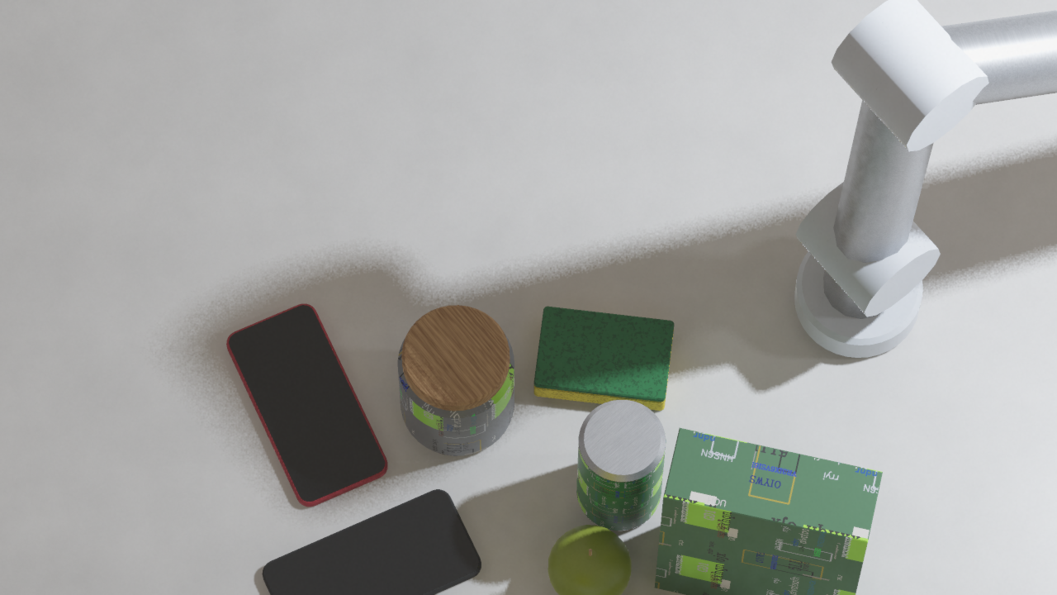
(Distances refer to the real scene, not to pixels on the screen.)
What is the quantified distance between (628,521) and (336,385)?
0.257 m

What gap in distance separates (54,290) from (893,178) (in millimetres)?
710

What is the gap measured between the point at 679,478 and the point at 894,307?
0.325 m

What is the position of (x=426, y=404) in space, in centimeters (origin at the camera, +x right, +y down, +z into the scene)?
(-7.8, 8.2, 331.1)

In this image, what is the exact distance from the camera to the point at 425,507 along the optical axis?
337.0 cm

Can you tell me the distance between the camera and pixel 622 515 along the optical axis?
10.937ft

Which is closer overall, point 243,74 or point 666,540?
point 666,540

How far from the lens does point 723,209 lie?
11.398 feet

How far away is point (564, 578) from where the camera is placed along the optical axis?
10.847 ft

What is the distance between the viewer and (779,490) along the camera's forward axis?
3.160 meters

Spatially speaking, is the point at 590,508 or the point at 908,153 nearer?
the point at 908,153

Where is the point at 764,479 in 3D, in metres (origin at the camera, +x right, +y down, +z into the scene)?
(0.172, 0.133, 3.164)

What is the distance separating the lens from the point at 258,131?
3498 mm

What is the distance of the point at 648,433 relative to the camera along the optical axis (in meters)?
3.273

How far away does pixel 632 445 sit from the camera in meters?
3.269

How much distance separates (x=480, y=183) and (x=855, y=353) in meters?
0.332
